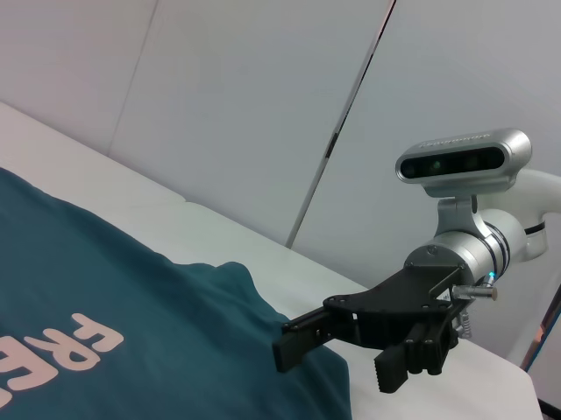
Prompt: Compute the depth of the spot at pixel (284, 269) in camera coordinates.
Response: Looks like 29.6 in.

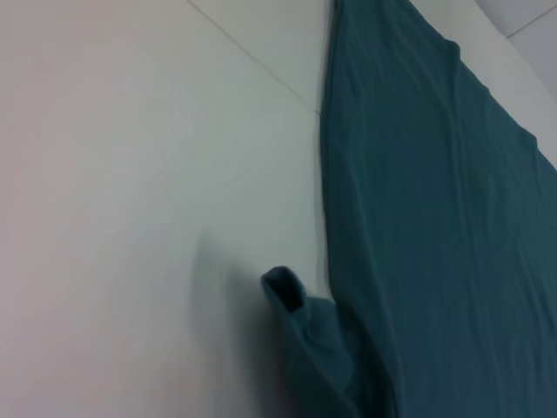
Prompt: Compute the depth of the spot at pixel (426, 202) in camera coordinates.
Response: Looks like 15.3 in.

